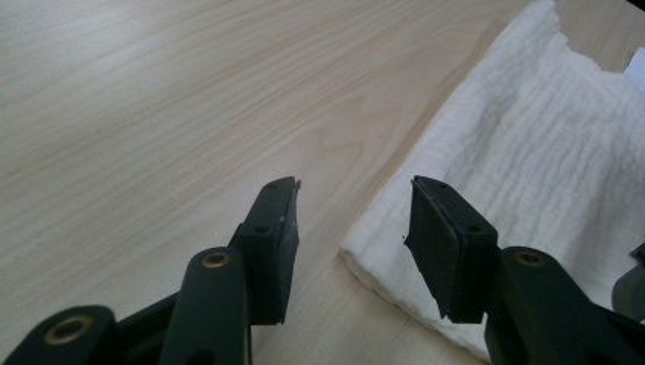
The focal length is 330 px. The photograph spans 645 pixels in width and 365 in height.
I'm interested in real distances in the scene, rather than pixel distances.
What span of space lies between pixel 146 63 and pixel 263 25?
7.9cm

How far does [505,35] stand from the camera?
0.869ft

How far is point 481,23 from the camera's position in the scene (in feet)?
0.930

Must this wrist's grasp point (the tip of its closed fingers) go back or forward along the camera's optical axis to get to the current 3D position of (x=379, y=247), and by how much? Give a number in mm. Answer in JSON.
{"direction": "forward", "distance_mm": 33}

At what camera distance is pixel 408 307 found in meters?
0.144

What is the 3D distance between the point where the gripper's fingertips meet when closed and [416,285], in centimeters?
6.0

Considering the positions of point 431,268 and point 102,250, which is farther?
point 102,250

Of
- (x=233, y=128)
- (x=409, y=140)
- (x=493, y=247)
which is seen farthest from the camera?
(x=409, y=140)

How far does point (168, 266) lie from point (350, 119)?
4.81 inches

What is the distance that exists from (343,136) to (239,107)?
59mm

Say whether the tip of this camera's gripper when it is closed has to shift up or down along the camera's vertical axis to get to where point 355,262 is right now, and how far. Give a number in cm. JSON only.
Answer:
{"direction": "down", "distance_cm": 2.7}

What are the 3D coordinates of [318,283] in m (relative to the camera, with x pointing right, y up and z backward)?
(-0.002, -0.044, -0.143)

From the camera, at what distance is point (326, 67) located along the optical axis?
21.1cm

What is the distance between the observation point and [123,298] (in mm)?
123

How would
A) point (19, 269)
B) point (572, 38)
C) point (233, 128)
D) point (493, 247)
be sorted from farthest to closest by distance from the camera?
point (572, 38)
point (233, 128)
point (19, 269)
point (493, 247)

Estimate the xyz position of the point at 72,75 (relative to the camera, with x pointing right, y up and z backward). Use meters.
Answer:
(-0.127, 0.054, -0.166)

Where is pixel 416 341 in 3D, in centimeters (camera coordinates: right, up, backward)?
(4.0, -6.8, -14.1)

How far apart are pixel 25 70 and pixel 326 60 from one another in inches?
6.29

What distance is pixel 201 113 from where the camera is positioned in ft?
0.565

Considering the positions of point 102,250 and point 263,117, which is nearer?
point 102,250

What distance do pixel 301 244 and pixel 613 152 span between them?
0.240m

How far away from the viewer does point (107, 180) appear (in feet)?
0.472

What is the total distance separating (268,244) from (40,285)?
0.347 ft

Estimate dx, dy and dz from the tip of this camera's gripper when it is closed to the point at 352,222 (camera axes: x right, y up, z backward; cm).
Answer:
(0.5, -1.2, -4.7)

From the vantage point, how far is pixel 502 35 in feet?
0.879

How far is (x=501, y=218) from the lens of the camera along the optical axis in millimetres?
182
